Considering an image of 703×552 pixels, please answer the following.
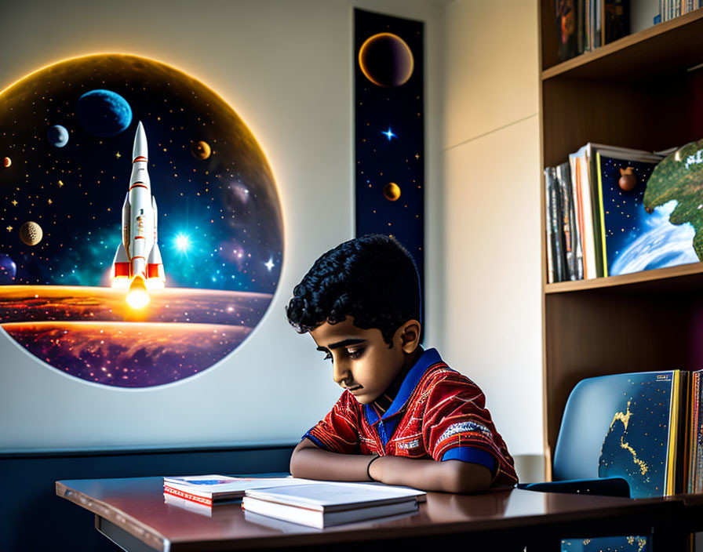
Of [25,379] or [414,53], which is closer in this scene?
[25,379]

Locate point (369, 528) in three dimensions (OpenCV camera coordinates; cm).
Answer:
(2, 26, 78)

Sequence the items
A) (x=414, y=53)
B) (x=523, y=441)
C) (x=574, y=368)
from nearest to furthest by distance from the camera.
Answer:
1. (x=574, y=368)
2. (x=523, y=441)
3. (x=414, y=53)

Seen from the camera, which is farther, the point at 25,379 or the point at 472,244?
the point at 472,244

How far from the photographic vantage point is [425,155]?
117 inches

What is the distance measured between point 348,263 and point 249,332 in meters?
1.25

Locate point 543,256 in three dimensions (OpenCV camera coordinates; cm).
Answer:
(52, -5, 211)

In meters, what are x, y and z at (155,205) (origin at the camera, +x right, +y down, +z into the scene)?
(-0.63, -0.23, 2.47)

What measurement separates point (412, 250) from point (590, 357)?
0.97 meters

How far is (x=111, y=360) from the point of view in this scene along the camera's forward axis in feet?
7.82

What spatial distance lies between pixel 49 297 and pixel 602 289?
159cm

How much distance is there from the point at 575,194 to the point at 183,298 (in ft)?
4.12

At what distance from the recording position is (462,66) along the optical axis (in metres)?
2.88

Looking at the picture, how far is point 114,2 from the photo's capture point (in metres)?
2.52

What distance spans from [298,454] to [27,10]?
175 cm

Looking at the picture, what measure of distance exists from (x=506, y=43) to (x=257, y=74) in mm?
865

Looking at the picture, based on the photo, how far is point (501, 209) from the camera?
262 centimetres

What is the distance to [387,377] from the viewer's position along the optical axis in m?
1.36

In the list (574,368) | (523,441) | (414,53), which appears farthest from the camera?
(414,53)

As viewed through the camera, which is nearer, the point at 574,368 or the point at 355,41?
the point at 574,368

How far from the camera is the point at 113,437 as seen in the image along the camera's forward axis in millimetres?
2377

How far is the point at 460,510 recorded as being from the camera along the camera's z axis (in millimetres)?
903

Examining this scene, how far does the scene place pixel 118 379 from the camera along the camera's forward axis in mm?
2389
